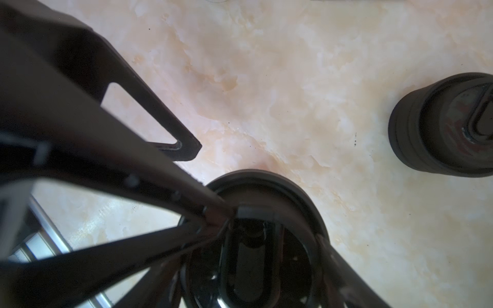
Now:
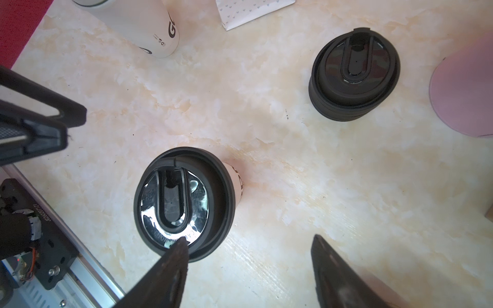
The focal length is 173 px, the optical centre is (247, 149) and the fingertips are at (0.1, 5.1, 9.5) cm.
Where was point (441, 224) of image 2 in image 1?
[474, 303]
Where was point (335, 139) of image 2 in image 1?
[400, 187]
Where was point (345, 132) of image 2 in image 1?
[413, 182]
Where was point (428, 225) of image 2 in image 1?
[461, 301]
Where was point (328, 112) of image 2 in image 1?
[411, 158]
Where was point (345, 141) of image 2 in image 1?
[410, 192]
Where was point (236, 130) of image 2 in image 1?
[289, 139]
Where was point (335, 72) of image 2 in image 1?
[456, 121]
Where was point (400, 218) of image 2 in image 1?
[436, 287]
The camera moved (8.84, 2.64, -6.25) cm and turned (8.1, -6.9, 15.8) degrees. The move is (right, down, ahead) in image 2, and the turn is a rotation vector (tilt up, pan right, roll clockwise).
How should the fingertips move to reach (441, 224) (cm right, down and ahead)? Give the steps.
In image 1: (474, 303)
Lens distortion: small
With the camera's turn undone = (474, 303) rotated by (-8.1, 6.9, -15.8) degrees = (640, 295)
Parallax in x = 640 - 441 = 199 px
Pixels from centre = 640 - 247 = 393 px
Depth = (focal length × move right - pixels from centre × move ahead) / parallax = (173 × 8.84 - 393 × (-6.25)) / 199 = (1529.32 - (-2456.25)) / 199 = 3985.57 / 199 = 20.0 cm
Right of the camera ≈ 22.6 cm
Down from the camera ≈ 8.3 cm
Offset = (right, down, depth) - fingertips = (22.6, 8.3, 20.0) - (0.1, 5.1, 9.5) = (22.5, 3.2, 10.5) cm
Would the fingertips close on that exact spot? no
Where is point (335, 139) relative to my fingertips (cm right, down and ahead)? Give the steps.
In image 1: (400, 187)
Lens distortion: small
With the camera's turn undone = (400, 187) rotated by (-8.1, 6.9, -15.8) degrees = (456, 166)
Parallax in x = 456 - 335 = 121 px
Pixels from centre = 456 - 247 = 209 px
Depth = (focal length × move right - pixels from centre × move ahead) / parallax = (173 × 8.84 - 209 × (-6.25)) / 121 = (1529.32 - (-1306.25)) / 121 = 2835.57 / 121 = 23.4 cm
Right of the camera ≈ 12.0 cm
Down from the camera ≈ -1.2 cm
Offset = (right, down, depth) - fingertips = (12.0, -1.2, 23.4) - (0.1, 5.1, 9.5) = (11.9, -6.3, 13.9) cm
Would the fingertips close on that exact spot? no
